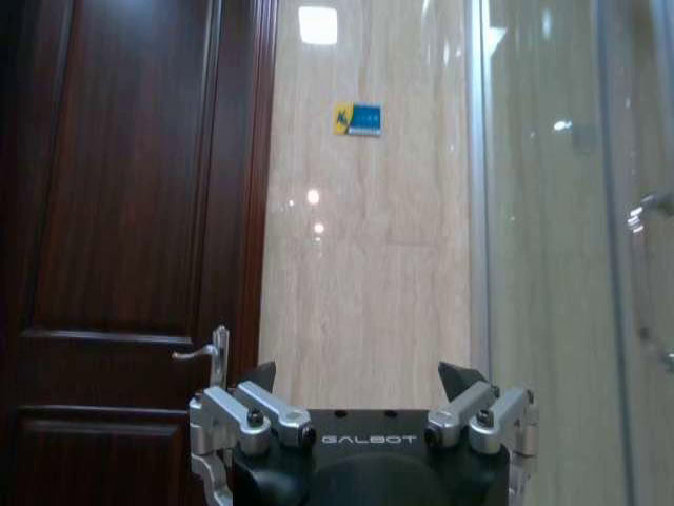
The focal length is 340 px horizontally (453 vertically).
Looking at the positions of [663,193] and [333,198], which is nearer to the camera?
[663,193]

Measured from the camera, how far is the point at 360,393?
0.78m

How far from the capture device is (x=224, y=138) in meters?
0.95

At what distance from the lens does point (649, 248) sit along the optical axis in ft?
1.33

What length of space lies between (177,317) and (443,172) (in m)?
0.73

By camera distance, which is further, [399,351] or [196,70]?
[196,70]

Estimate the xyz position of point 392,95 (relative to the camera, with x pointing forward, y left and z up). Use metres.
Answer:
(0.882, -0.141, 0.315)

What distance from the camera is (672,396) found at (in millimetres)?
376

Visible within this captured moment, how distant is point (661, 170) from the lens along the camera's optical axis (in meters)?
0.41

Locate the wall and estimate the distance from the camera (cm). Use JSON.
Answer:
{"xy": [368, 233], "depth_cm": 82.9}

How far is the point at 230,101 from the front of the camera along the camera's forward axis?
37.93 inches

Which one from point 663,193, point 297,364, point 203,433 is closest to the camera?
point 203,433

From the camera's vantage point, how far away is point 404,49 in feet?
2.96

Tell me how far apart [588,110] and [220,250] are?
2.652 ft

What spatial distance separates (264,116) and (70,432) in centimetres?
75.1

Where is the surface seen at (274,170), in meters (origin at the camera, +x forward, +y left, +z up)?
(0.843, 0.157, 0.162)

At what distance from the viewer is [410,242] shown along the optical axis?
2.724 ft

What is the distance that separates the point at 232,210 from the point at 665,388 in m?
0.88
